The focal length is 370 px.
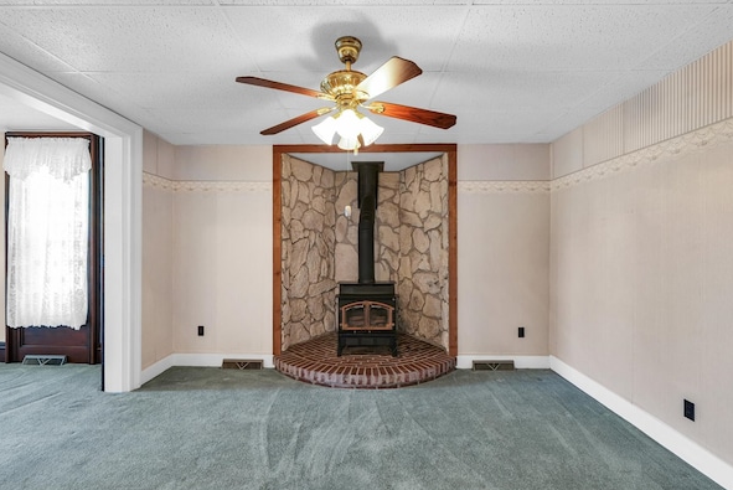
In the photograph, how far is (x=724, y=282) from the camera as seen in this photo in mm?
2064

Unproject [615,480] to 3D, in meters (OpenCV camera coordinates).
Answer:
(1.39, 1.32, 2.07)

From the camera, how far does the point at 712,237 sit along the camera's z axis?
2.14m

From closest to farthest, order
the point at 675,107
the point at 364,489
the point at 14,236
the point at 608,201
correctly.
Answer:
the point at 364,489 < the point at 675,107 < the point at 608,201 < the point at 14,236

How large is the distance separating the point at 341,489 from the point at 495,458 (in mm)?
980

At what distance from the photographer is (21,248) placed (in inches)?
152

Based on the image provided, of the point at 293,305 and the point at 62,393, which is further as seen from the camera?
the point at 293,305

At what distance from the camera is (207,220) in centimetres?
399

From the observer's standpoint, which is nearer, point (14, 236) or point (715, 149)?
point (715, 149)

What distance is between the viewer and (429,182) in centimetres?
443

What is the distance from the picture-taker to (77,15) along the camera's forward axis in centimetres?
176

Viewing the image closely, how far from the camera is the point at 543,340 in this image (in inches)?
155

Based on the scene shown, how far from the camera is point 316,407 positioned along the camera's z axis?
9.74 ft

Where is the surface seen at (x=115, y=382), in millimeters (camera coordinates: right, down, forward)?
(-2243, 1233, 3226)

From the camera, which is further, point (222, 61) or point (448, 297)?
point (448, 297)

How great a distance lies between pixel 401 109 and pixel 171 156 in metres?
3.01

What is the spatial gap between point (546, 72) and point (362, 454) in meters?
2.70

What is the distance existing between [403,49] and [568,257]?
2631 millimetres

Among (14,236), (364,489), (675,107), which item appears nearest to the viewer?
(364,489)

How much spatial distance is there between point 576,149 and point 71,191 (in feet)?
17.0

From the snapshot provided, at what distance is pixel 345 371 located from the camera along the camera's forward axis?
3439 mm

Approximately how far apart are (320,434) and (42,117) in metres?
3.93

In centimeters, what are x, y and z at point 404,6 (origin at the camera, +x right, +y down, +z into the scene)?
(17, -109, 171)
